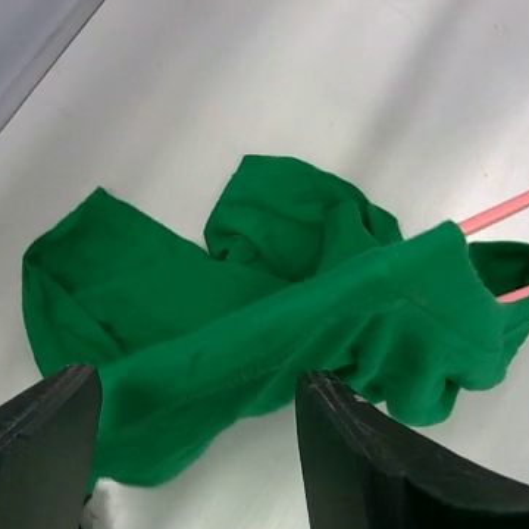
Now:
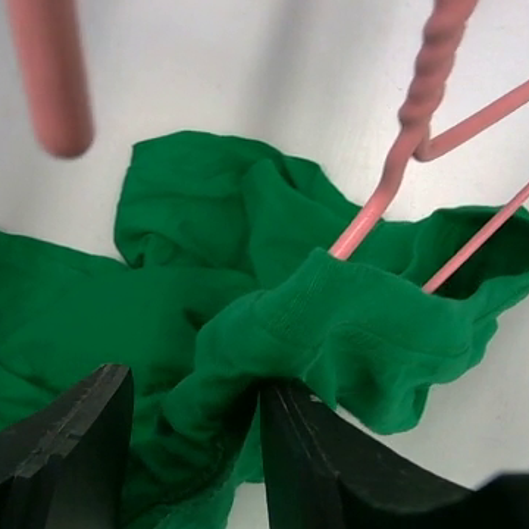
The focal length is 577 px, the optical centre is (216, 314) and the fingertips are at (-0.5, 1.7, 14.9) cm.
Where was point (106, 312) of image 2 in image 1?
[182, 288]
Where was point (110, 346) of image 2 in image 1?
[178, 315]
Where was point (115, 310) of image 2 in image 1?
[190, 289]
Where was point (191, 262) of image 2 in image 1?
[265, 269]
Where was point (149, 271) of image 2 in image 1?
[228, 265]
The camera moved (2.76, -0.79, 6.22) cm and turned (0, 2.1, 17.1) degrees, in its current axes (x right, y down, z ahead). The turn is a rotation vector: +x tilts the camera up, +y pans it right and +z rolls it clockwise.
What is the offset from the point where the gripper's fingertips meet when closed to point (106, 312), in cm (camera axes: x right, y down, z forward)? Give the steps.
In image 1: (182, 288)
Lens distortion: small
Without the rotation = (182, 288) rotated by (0, -2.1, -17.1) degrees = (155, 302)
Disparity in x = 155 - 106 = 49 px
Pixels from centre = 155 - 216 = -61 px
Depth = (focal length * move right - pixels from centre * move ahead) / disparity = (577 * 2.76 - (-61) * 6.22) / 49 = (1592.52 - (-379.42)) / 49 = 1971.94 / 49 = 40.2 cm
Right of the camera = (x - centre x) * depth / focal length = (106 - 216) * 40.2 / 577 = -7.7 cm
Down from the camera = (y - centre y) * depth / focal length = (312 - 314) * 40.2 / 577 = -0.1 cm
From the fingertips = (right, down, depth) - fingertips = (-7.7, -0.1, 40.2) - (-0.5, 1.7, 14.9) = (-7.2, -1.8, 25.3) cm
Would closing now pinch that exact spot? no
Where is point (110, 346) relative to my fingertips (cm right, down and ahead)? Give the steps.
In image 1: (178, 315)
Lens distortion: small
Without the rotation = (178, 315) rotated by (0, -2.1, -17.1) degrees = (159, 329)
Disparity in x = 159 - 110 = 49 px
Pixels from centre = 159 - 216 = -57 px
Depth = (focal length * move right - pixels from centre * move ahead) / disparity = (577 * 2.76 - (-57) * 6.22) / 49 = (1592.52 - (-354.54)) / 49 = 1947.06 / 49 = 39.7 cm
Right of the camera = (x - centre x) * depth / focal length = (110 - 216) * 39.7 / 577 = -7.3 cm
Down from the camera = (y - centre y) * depth / focal length = (346 - 314) * 39.7 / 577 = 2.2 cm
From the fingertips = (right, down, depth) - fingertips = (-7.3, 2.2, 39.7) - (-0.5, 1.7, 14.9) = (-6.8, 0.5, 24.8) cm
Would closing now pinch that exact spot? no
